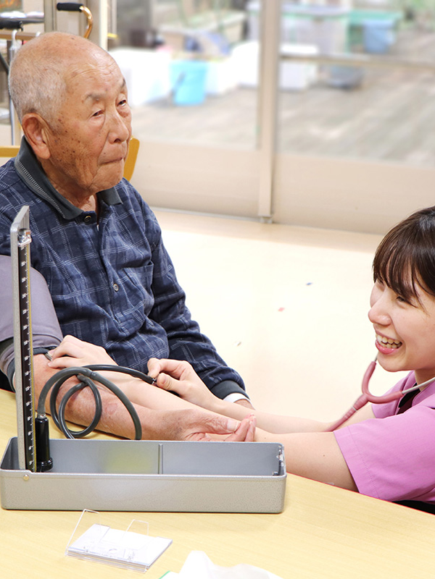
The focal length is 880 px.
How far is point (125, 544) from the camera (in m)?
0.989
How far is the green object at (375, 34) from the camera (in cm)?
483.2
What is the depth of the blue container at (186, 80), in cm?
523.0
